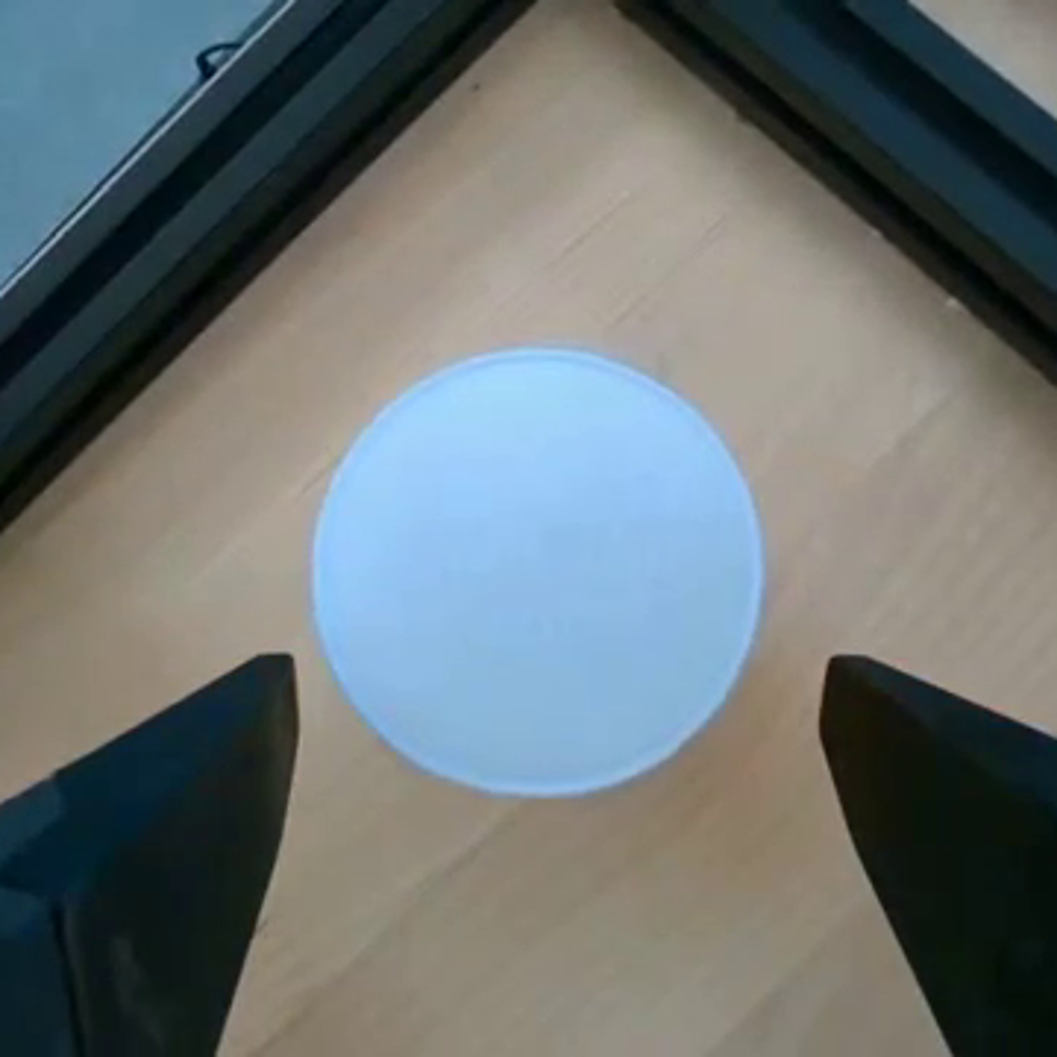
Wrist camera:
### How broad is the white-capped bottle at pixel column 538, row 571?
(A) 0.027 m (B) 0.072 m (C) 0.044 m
C

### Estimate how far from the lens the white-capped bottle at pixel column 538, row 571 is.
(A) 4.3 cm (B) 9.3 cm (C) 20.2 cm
B

